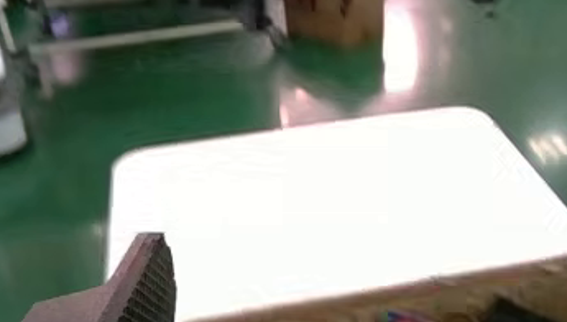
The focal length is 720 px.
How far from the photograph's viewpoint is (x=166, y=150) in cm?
109.8

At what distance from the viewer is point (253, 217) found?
933mm

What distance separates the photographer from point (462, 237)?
85.4cm

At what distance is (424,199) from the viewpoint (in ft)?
3.06

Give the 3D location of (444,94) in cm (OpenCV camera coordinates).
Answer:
(57.2, -23.3, 251.5)

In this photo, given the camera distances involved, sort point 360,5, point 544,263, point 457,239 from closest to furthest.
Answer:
point 544,263
point 457,239
point 360,5

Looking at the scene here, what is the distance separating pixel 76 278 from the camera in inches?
74.29

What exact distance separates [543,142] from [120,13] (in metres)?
2.14

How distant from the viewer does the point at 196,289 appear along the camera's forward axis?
2.692 feet

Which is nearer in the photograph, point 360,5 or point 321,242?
point 321,242

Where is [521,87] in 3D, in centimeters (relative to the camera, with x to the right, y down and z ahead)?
(85.1, -26.0, 251.1)

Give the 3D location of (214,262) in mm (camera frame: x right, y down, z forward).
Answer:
(-80, 122, 861)

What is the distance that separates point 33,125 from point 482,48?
66.86 inches

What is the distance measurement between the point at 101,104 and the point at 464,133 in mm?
1899

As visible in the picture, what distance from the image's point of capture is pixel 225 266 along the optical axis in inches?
33.49

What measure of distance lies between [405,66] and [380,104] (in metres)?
0.31

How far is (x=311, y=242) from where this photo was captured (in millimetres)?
875

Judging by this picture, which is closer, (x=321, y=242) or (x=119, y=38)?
(x=321, y=242)

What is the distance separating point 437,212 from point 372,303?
0.53 metres

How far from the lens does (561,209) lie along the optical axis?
88.2cm

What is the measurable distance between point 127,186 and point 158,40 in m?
2.24

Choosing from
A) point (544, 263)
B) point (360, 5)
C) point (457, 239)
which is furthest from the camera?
point (360, 5)
